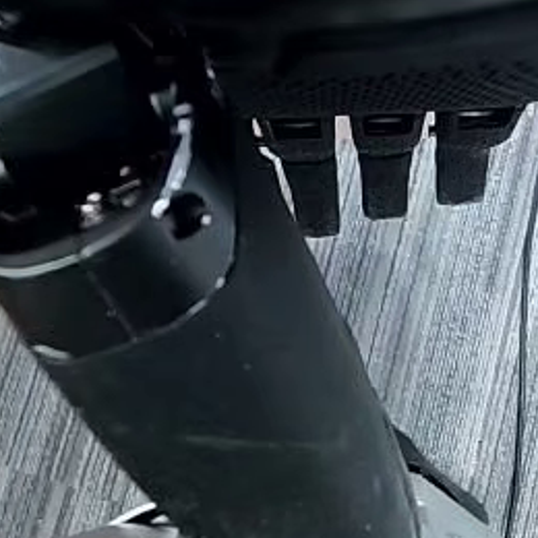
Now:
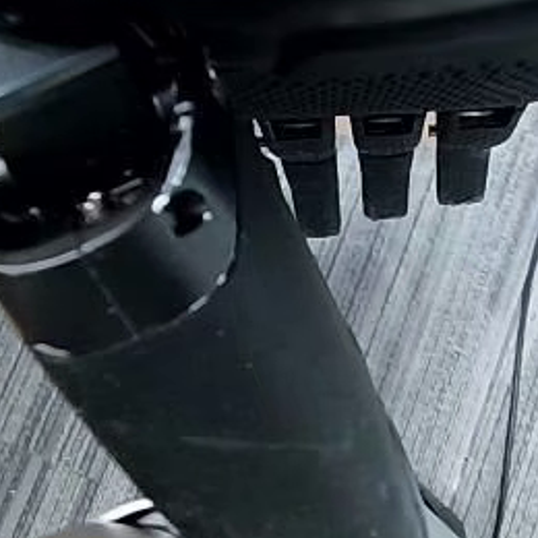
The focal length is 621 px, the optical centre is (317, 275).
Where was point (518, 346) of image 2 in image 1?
[520, 325]
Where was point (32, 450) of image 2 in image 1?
[53, 478]
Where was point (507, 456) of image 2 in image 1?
[520, 434]
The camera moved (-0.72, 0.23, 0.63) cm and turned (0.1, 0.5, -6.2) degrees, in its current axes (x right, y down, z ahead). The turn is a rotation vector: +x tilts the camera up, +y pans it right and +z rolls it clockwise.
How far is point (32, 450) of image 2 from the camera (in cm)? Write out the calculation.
Same point in image 1: (53, 478)
Lens distortion: small
Corrected for the turn = (53, 478) rotated by (-0.1, -0.5, 6.2) degrees = (26, 450)
Shift in x = 26 - 32 = -6 px, too small to triangulate
Estimated depth ≈ 56.7 cm
